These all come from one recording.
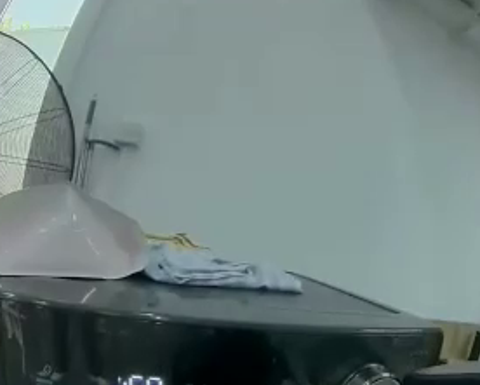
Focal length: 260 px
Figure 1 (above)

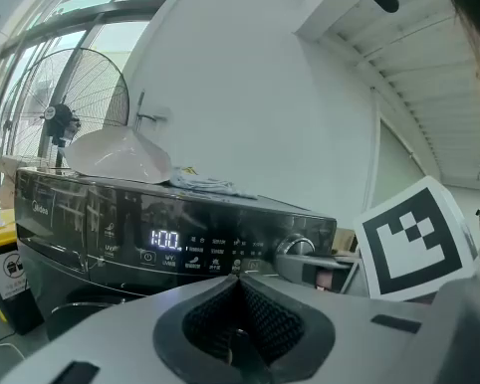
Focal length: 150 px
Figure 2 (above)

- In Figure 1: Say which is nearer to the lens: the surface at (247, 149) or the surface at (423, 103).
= surface at (247, 149)
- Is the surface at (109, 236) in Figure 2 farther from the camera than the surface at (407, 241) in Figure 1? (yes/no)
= No
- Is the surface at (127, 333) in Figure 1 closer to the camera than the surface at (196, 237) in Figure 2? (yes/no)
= Yes
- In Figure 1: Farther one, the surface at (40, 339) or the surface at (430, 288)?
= surface at (430, 288)
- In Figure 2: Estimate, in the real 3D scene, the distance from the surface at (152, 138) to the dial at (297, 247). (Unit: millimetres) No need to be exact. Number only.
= 925
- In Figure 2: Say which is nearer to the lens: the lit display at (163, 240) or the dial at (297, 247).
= lit display
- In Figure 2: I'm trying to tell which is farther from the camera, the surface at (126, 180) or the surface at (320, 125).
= surface at (320, 125)
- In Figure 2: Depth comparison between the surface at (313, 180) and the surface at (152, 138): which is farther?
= surface at (313, 180)
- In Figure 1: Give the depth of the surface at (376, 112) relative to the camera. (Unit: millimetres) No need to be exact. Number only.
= 1099
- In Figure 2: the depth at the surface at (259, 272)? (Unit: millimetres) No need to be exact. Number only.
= 191
